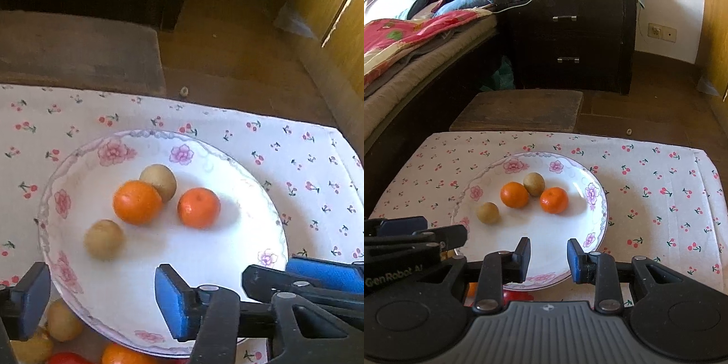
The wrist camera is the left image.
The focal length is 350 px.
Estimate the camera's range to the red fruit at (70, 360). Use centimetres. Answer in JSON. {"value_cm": 17.4}
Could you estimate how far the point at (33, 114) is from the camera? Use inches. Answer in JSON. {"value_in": 12.2}
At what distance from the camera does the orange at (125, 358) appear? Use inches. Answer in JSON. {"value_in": 7.2}
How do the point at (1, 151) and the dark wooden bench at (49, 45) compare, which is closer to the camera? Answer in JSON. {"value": "point at (1, 151)"}
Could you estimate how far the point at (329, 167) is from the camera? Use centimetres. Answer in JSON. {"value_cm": 39.8}
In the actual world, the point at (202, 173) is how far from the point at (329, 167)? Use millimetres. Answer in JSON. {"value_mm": 184}
